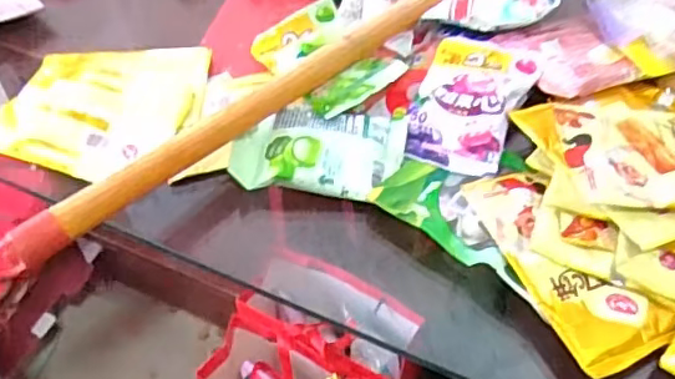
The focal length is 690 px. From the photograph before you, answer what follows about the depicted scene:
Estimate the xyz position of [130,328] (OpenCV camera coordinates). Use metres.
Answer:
(-0.291, 0.195, 0.975)

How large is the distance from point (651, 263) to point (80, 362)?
0.77m

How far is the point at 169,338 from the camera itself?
37.60 inches

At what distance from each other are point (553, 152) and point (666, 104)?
0.13 metres

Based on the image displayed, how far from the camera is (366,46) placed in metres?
0.60

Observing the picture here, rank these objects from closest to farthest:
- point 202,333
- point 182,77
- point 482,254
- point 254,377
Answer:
point 482,254
point 182,77
point 254,377
point 202,333

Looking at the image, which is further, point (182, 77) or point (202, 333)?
point (202, 333)

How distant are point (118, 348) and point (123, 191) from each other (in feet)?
1.84

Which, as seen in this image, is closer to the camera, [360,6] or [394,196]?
[394,196]

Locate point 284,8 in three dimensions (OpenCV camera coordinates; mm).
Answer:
(-53, -180, 691)

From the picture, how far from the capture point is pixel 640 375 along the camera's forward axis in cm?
44.3

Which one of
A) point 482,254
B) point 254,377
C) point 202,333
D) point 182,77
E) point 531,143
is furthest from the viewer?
point 202,333

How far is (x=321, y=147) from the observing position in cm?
52.7

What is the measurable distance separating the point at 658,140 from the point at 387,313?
1.113ft

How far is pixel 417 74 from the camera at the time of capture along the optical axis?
0.59 m

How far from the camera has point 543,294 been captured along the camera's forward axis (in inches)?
17.42

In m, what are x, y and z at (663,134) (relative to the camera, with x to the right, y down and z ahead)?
(0.234, -0.040, 0.498)

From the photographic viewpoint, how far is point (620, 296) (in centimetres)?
45.0

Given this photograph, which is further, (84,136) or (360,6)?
(360,6)

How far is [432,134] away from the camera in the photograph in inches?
21.50

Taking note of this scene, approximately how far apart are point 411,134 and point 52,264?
1.974 feet

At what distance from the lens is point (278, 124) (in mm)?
548
